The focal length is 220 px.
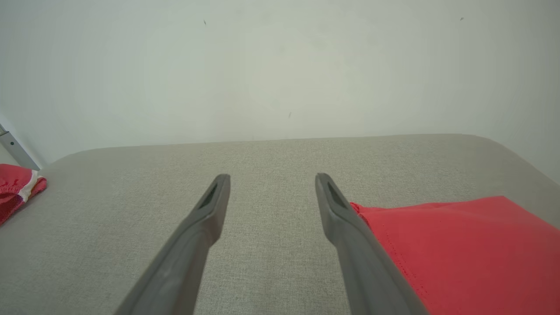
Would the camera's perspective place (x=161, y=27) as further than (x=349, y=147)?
Yes

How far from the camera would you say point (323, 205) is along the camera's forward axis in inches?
3.67

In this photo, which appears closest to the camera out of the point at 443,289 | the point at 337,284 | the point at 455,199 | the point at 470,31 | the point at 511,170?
the point at 443,289

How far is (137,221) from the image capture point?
0.944 feet

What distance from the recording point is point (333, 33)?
0.474 metres

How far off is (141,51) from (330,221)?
2.222 ft

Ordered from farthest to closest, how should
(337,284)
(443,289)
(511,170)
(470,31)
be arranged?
(470,31)
(511,170)
(337,284)
(443,289)

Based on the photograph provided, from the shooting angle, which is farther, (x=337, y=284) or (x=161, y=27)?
(x=161, y=27)

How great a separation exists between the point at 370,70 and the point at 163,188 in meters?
0.502

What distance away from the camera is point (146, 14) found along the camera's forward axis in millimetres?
506

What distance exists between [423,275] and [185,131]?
670 mm

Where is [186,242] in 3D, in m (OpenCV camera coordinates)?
(-0.030, 0.028, 0.069)

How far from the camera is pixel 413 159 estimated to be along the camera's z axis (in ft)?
1.151

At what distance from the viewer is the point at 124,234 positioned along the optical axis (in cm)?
27.2

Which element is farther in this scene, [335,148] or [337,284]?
[335,148]

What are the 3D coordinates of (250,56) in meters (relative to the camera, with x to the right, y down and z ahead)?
(-0.070, -0.243, 0.524)

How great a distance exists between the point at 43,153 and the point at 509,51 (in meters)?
1.547

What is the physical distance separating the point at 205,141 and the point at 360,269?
0.671 meters

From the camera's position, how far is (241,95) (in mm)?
581

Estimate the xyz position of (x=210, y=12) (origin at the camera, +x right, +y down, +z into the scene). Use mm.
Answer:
(-157, -329, 486)

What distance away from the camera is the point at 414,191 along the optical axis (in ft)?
0.936

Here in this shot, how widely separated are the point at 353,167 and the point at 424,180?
3.86 inches

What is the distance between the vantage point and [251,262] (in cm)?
22.5
